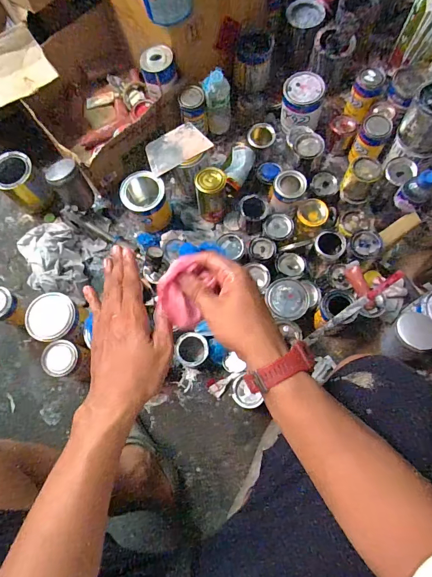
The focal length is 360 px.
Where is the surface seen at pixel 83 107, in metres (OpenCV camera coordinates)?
(-0.400, -0.545, 1.076)

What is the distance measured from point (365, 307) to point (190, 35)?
0.788m

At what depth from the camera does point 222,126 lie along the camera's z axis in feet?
3.303

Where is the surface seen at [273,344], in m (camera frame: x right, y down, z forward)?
(0.059, 0.057, 0.365)

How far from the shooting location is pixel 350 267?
79.3 centimetres

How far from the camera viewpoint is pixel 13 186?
2.919 ft

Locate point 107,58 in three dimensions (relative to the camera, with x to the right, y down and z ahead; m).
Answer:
(-0.326, -0.691, 1.072)

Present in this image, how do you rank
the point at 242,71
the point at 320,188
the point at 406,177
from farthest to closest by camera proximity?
the point at 242,71, the point at 320,188, the point at 406,177

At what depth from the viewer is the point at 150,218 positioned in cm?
87.0

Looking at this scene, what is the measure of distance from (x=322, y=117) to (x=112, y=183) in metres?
0.625

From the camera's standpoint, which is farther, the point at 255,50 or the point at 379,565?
the point at 255,50

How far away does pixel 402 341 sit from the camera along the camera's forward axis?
0.677 metres

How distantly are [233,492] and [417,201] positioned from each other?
72.4 centimetres

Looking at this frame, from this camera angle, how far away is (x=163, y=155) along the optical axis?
2.848 feet

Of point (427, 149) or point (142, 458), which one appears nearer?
point (142, 458)

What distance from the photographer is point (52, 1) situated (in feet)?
3.029

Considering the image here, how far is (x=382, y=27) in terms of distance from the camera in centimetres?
111.7

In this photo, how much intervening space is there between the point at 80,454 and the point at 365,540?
271 mm

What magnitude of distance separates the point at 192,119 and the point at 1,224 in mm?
594

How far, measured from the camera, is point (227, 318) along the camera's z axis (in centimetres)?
37.6

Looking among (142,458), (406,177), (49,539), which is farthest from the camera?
(406,177)

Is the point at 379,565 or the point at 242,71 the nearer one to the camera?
the point at 379,565

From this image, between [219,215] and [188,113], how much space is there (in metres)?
0.275
